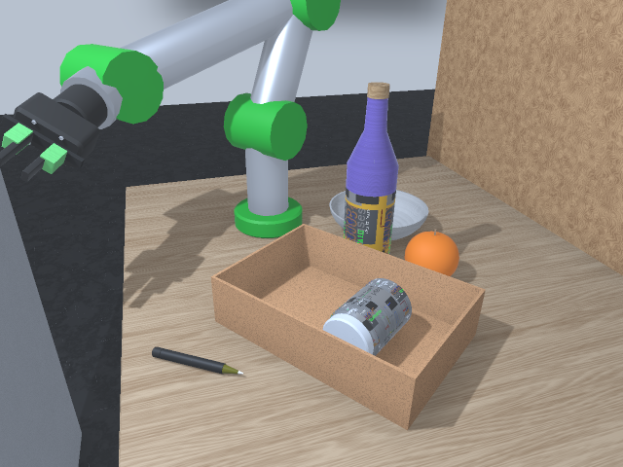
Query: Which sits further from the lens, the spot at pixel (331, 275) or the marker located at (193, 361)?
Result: The spot at pixel (331, 275) is more distant.
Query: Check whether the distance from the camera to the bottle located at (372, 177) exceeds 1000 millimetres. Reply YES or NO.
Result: NO
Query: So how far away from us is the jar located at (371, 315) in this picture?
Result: The depth is 579 millimetres.
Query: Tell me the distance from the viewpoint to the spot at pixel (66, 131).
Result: About 582 millimetres from the camera.
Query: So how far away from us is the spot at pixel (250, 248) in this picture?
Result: About 861 millimetres.
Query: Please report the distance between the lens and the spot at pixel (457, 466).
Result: Close to 484 millimetres.
